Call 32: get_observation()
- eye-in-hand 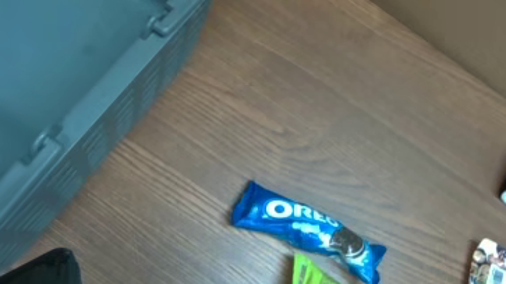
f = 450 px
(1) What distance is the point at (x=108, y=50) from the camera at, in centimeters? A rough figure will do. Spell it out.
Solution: Fifty-five centimetres
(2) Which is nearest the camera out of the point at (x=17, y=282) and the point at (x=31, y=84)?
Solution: The point at (x=17, y=282)
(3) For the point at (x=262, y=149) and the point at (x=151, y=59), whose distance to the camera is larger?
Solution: The point at (x=262, y=149)
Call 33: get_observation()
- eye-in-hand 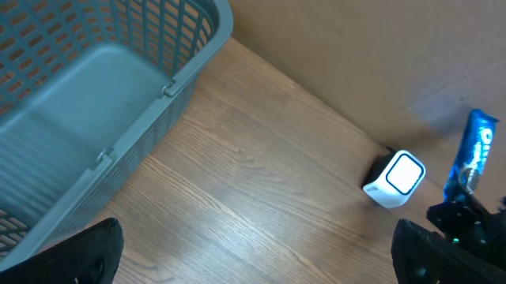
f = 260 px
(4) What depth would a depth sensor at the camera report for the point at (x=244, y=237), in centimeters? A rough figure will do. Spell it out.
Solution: Fifty-three centimetres
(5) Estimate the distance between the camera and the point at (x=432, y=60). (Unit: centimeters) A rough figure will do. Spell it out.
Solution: Forty-eight centimetres
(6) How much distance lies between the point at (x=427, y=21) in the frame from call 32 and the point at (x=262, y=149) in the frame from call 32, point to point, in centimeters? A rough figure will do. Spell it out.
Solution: Thirty-three centimetres
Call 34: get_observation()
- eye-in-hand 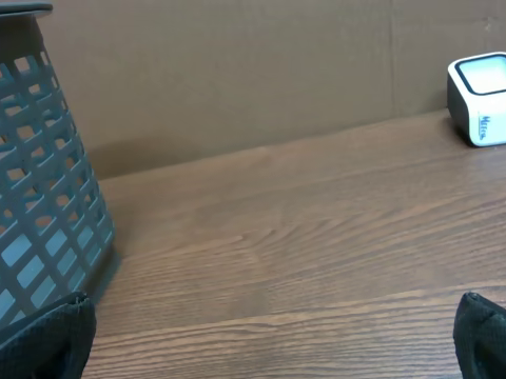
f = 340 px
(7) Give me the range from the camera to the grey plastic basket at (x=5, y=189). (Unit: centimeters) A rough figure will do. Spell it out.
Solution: Twenty-six centimetres
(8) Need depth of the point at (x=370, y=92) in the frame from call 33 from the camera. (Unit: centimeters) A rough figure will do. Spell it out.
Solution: Sixty-one centimetres
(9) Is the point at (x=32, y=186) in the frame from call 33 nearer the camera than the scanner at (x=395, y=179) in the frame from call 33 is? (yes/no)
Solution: Yes
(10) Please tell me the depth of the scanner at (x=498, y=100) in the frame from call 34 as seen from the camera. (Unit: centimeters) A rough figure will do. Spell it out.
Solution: Forty-one centimetres
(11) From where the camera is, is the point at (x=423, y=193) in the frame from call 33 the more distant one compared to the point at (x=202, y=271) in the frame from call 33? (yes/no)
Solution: Yes
